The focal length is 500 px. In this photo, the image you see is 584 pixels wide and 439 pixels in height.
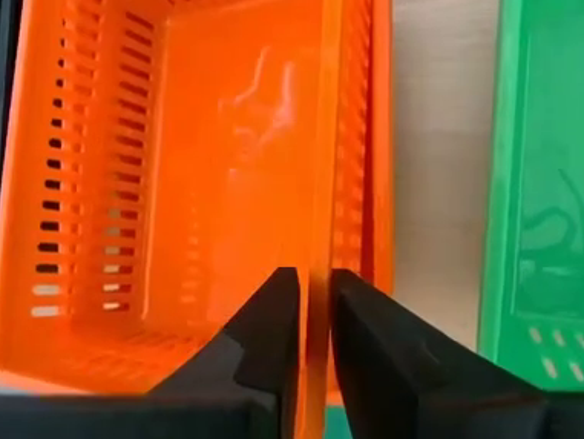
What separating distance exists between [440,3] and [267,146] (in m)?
0.10

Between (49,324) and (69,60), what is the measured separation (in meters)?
0.09

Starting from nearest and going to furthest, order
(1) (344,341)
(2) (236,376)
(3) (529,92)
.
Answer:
(2) (236,376) < (1) (344,341) < (3) (529,92)

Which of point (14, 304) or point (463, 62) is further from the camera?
point (463, 62)

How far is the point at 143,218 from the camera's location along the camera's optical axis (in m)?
0.19

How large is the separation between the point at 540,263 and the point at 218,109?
0.13 meters

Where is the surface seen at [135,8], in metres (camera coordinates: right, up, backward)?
(-0.060, 0.081, -0.185)

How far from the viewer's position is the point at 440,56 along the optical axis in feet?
0.66

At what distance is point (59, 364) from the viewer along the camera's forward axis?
145 millimetres

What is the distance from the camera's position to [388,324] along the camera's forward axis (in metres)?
0.08

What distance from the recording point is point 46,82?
0.16 m

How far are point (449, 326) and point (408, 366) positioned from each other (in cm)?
14.5

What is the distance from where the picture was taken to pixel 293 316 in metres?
0.08

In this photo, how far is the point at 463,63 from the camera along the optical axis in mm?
199

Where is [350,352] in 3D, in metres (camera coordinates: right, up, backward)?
(0.010, -0.023, -0.086)

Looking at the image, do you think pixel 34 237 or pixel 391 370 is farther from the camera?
pixel 34 237

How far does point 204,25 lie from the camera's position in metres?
0.19
